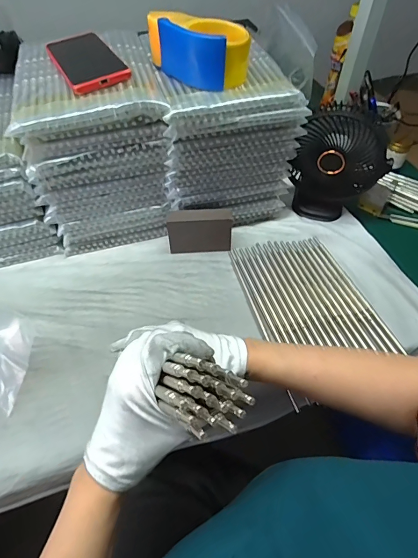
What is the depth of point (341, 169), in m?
0.535
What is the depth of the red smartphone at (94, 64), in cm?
49.1
